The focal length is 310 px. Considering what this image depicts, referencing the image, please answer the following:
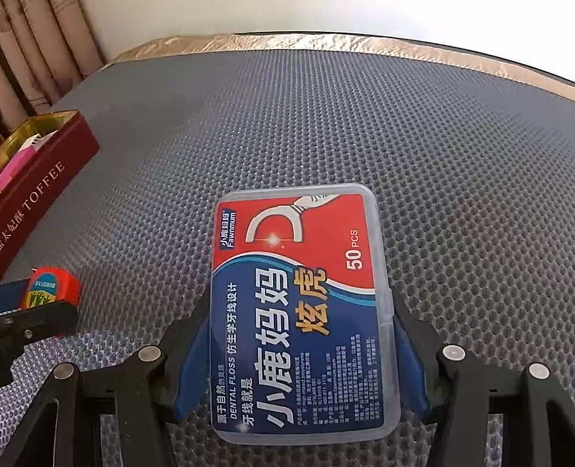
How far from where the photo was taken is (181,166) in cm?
25.2

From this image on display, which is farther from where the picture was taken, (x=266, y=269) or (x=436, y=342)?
(x=266, y=269)

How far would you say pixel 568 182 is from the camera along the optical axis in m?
0.176

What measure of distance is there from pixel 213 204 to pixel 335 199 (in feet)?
0.407

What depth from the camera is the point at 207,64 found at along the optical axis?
39.9 centimetres

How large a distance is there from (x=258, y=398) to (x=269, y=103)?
272 mm

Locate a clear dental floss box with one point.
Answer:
[303,314]

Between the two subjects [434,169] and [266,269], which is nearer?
[266,269]

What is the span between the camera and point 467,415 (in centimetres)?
5.5

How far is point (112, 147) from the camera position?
11.73 inches

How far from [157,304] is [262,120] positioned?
18.7 cm

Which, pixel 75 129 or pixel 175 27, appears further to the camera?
pixel 175 27

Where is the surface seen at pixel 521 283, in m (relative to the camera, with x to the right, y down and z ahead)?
(0.136, 0.032, 0.144)

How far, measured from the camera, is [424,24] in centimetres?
33.1

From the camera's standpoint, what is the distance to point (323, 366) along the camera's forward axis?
0.090 m

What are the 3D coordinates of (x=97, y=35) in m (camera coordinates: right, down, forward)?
(-0.549, -0.544, 0.624)

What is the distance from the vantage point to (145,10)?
1.663ft

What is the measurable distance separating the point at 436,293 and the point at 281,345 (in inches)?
3.98
